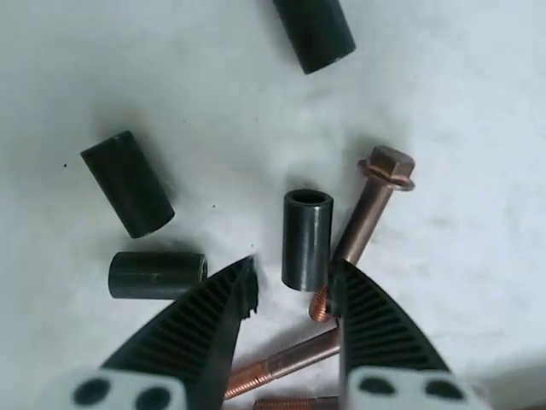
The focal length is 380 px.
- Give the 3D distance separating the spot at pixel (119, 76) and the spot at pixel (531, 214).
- 164 millimeters
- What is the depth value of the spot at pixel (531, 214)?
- 154 millimeters
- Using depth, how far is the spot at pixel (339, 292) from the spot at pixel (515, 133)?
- 91 millimeters
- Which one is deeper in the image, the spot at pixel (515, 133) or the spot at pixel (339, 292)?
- The spot at pixel (515, 133)
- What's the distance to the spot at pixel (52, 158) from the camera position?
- 144 millimeters
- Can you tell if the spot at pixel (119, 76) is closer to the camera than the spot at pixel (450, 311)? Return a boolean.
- True
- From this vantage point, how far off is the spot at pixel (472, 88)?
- 137 millimeters
